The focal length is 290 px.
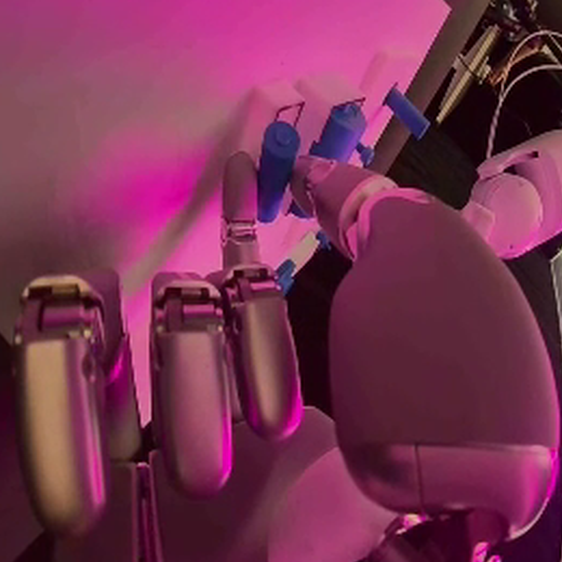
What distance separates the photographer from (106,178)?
76 mm

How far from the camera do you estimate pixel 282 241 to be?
11.12 inches

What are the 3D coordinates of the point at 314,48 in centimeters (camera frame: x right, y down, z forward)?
(1.4, -8.2, 11.1)

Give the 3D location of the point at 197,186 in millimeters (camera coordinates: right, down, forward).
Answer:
(-36, -31, 118)

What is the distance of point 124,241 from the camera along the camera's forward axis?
0.101 m

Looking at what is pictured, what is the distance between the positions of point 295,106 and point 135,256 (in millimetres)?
83

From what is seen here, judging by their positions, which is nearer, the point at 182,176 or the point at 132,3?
the point at 132,3

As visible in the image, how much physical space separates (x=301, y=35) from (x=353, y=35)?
0.046m

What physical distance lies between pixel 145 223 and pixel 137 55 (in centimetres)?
5.6

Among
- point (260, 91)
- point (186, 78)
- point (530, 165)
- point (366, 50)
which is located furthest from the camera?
point (530, 165)

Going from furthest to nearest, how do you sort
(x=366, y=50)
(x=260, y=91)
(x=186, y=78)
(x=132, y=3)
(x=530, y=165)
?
(x=530, y=165) → (x=366, y=50) → (x=260, y=91) → (x=186, y=78) → (x=132, y=3)

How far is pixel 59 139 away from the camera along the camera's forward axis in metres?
0.056

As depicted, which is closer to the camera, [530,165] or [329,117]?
[329,117]

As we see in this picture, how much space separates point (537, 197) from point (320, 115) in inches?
11.98

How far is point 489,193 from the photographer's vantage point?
281 mm

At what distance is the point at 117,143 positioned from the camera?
0.072 metres

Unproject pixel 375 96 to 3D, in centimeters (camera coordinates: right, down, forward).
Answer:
(7.1, -11.1, 19.3)

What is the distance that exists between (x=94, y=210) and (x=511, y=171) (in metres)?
0.411

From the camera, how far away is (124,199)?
0.290 ft

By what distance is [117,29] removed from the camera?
5.0 centimetres

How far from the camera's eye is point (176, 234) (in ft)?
0.418

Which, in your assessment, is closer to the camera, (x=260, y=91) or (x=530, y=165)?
(x=260, y=91)

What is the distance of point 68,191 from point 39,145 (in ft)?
0.053
